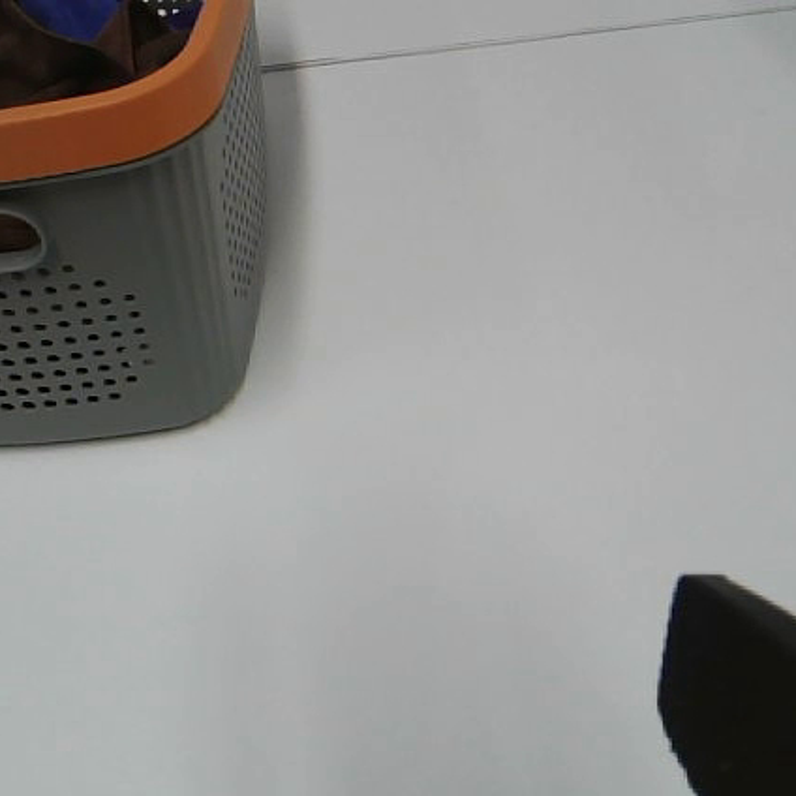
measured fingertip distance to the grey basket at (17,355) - 32 centimeters
